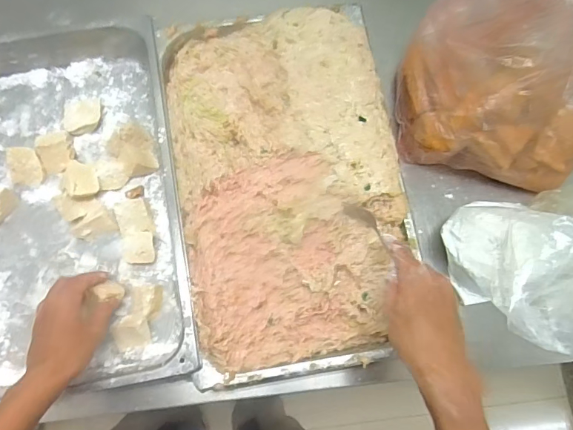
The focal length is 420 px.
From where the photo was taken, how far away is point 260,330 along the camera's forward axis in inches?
21.68

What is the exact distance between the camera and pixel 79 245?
615 millimetres

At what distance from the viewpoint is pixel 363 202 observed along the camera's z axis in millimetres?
582

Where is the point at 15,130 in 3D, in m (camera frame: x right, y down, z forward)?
(-0.420, -0.131, 0.650)

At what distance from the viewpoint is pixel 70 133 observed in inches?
25.34

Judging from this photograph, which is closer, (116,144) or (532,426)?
(116,144)

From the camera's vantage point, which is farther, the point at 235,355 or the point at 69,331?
the point at 235,355

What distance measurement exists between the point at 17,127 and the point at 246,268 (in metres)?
0.427

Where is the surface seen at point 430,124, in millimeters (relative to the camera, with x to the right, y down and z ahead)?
(209, -130, 621)

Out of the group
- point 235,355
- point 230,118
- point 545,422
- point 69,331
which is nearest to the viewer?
point 69,331

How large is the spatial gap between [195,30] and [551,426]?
1.813 m

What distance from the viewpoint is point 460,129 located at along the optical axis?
1.968ft

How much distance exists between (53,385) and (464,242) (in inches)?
20.78

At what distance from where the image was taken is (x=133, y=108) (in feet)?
2.223

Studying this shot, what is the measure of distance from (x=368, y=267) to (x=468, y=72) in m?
0.304

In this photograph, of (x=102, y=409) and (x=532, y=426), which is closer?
(x=102, y=409)

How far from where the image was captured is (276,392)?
1.945ft

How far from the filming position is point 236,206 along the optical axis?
1.981 ft

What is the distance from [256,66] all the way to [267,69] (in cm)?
1.8

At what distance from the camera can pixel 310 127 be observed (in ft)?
1.890

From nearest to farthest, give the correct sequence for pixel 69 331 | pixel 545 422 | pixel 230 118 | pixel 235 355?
1. pixel 69 331
2. pixel 235 355
3. pixel 230 118
4. pixel 545 422

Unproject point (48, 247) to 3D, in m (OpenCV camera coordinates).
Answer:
(-0.353, 0.048, 0.614)

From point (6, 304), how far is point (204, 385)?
0.323 meters
